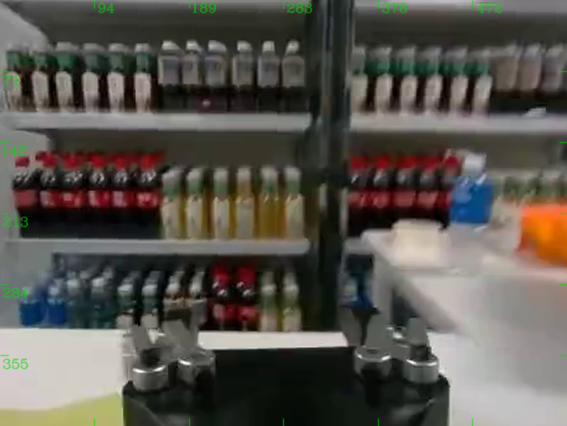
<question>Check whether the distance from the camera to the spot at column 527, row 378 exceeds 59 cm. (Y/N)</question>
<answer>N</answer>
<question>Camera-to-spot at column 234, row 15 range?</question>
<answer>around 126.5 cm</answer>
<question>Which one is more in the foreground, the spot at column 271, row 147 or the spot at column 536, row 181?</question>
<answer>the spot at column 536, row 181</answer>
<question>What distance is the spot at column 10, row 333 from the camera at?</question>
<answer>around 46.8 cm</answer>
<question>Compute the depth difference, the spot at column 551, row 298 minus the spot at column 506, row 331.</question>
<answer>around 11.9 cm</answer>
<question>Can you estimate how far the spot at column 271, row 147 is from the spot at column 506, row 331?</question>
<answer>around 111.8 cm</answer>
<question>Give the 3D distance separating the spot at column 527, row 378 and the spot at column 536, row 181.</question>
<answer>around 104.2 cm</answer>
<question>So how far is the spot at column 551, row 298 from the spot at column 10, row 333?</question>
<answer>around 75.2 cm</answer>
